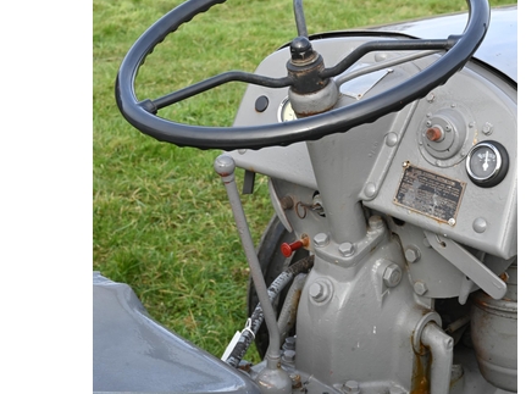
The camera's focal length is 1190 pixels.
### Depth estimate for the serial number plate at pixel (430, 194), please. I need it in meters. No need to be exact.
1.6 m

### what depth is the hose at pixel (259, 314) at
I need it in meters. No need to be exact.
1.7 m

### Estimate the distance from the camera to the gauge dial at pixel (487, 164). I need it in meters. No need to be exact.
1.5 m

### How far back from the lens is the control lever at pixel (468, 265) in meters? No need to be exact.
1.6 m

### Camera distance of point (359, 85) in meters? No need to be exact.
1.6 m

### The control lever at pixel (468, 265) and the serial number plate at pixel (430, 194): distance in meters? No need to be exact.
0.1 m

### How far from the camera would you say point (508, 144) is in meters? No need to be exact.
1.5 m

